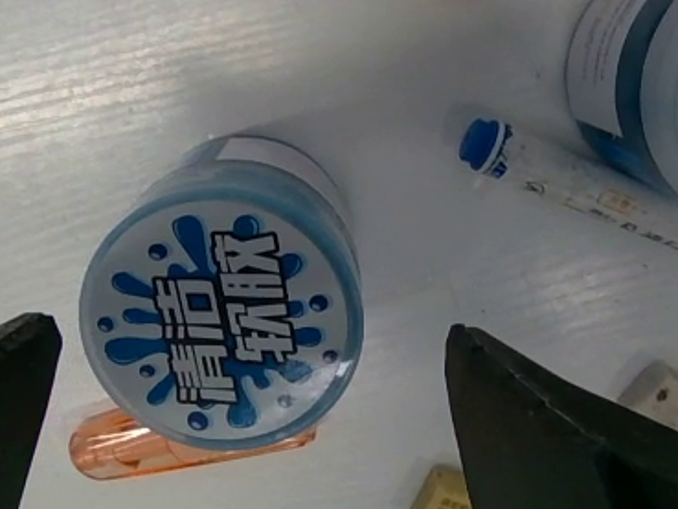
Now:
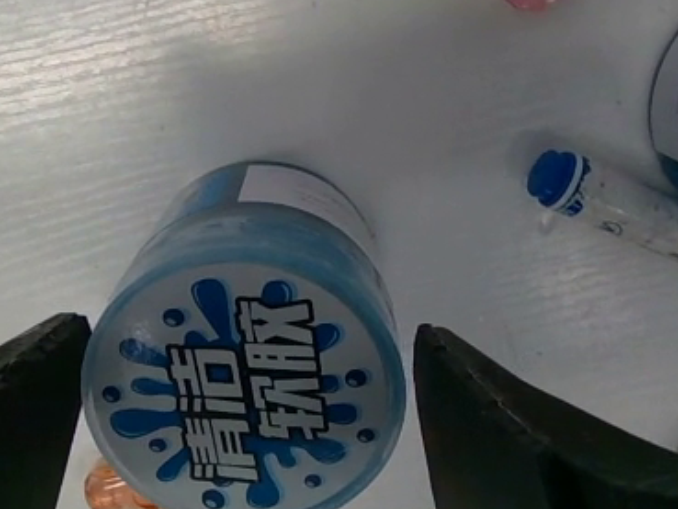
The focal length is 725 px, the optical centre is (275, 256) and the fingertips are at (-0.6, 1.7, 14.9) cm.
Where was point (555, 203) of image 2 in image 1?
[482, 166]
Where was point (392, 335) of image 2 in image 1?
[350, 266]
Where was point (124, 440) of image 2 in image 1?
[117, 366]
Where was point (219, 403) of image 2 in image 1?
[200, 330]
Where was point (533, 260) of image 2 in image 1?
[473, 221]
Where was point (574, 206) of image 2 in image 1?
[499, 168]
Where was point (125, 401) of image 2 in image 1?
[118, 330]
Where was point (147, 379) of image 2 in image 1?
[136, 309]
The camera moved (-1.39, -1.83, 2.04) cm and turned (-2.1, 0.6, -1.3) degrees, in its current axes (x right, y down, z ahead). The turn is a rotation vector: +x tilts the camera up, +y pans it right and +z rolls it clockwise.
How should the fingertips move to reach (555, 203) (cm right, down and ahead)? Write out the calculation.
In image 1: (482, 166)
Lens distortion: small
With the camera's turn undone = (482, 166) rotated by (2.1, -0.6, 1.3) degrees = (477, 144)
Shift in x = 477 − 555 = -78 px
Pixels from centre = 477 − 275 = 202 px
Depth = (focal length × move right − pixels from centre × move ahead) ÷ shift = (725 × (-1.39) − 202 × 2.04) ÷ (-78) = (-1007.75 − 412.08) ÷ (-78) = -1419.83 ÷ (-78) = 18.2 cm
Right of the camera = (x − centre x) × depth ÷ focal length = (555 − 275) × 18.2 ÷ 725 = 7.0 cm
Down from the camera = (y − centre y) × depth ÷ focal length = (203 − 256) × 18.2 ÷ 725 = -1.3 cm
From the fingertips = (right, down, depth) − fingertips = (7.0, -1.3, 18.2) − (-0.6, 1.7, 14.9) = (7.6, -3.0, 3.3) cm
Between the fingers? no
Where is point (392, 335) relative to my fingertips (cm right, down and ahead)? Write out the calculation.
In image 1: (350, 266)
Lens distortion: small
With the camera's turn undone = (350, 266) rotated by (2.1, -0.6, 1.3) degrees = (342, 241)
Shift in y = 241 − 335 = -94 px
Pixels from centre = 241 − 256 = -15 px
Depth = (focal length × move down − pixels from centre × move ahead) ÷ shift = (725 × (-1.83) − (-15) × 2.04) ÷ (-94) = (-1326.75 − (-30.6)) ÷ (-94) = -1296.15 ÷ (-94) = 13.8 cm
Right of the camera = (x − centre x) × depth ÷ focal length = (392 − 275) × 13.8 ÷ 725 = 2.2 cm
Down from the camera = (y − centre y) × depth ÷ focal length = (335 − 256) × 13.8 ÷ 725 = 1.5 cm
From the fingertips = (right, down, depth) − fingertips = (2.2, 1.5, 13.8) − (-0.6, 1.7, 14.9) = (2.8, -0.2, -1.1) cm
Between the fingers? maybe
